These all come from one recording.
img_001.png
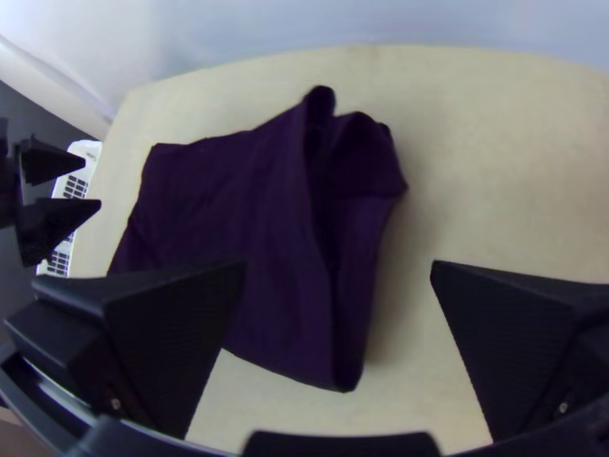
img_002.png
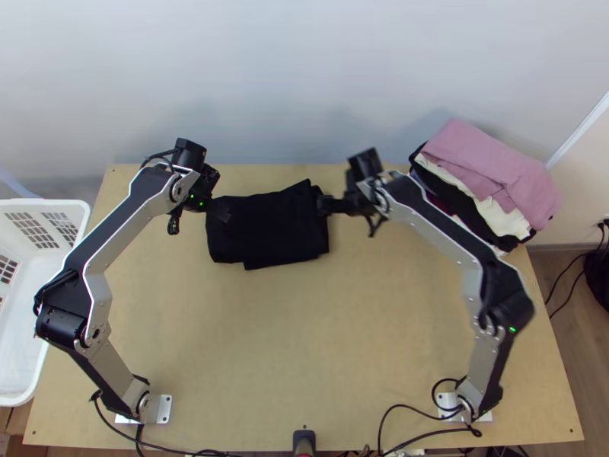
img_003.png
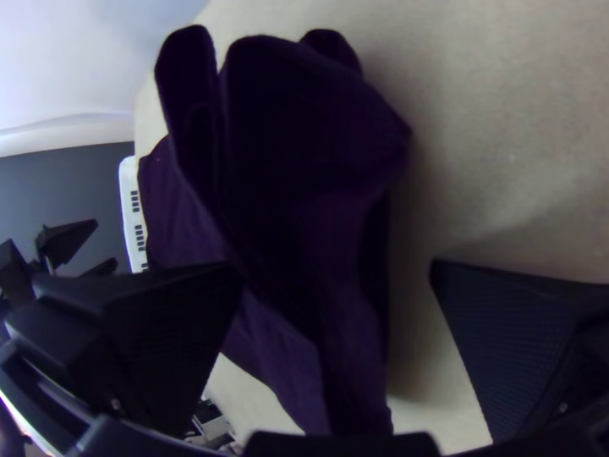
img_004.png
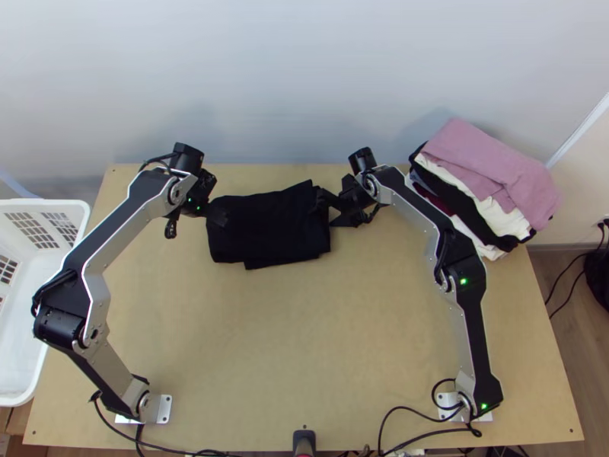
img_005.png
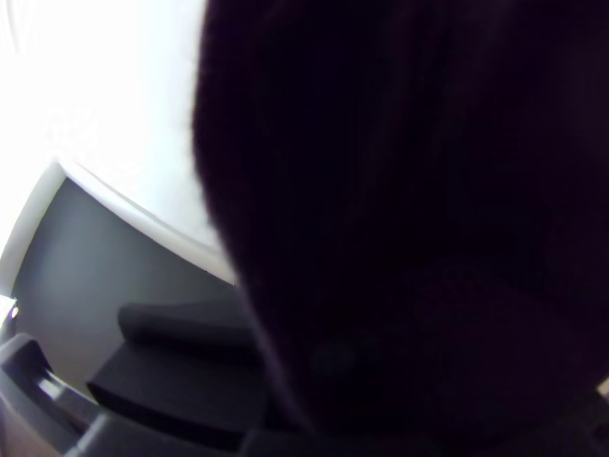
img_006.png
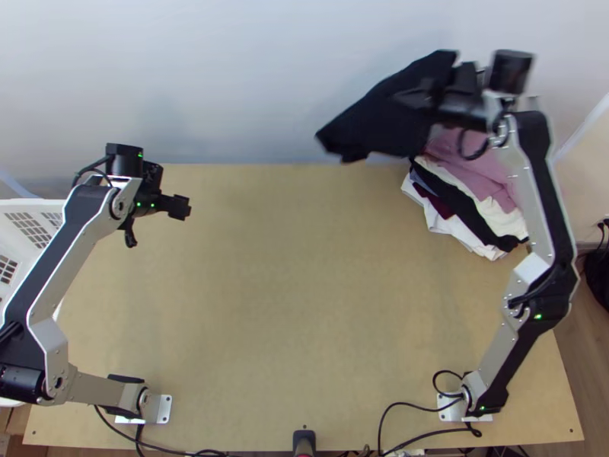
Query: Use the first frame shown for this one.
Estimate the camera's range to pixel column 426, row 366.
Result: 7.4 inches
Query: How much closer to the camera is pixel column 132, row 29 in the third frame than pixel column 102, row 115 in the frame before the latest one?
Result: 8.4 inches
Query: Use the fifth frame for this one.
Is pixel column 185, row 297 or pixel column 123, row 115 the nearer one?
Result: Pixel column 123, row 115
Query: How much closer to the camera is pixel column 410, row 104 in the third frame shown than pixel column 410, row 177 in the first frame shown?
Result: 4.9 inches
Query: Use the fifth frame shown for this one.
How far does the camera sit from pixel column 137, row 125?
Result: 22.0 inches
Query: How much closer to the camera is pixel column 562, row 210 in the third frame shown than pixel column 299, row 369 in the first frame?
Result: 4.7 inches
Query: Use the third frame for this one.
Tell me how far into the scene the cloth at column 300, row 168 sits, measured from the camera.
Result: 3.6 inches
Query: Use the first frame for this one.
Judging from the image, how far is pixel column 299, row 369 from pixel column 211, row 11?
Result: 19.6 inches
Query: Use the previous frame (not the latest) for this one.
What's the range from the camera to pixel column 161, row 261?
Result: 60.9 inches
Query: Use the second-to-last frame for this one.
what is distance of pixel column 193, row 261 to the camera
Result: 63.0 inches
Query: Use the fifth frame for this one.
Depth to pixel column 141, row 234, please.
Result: 58.3 inches
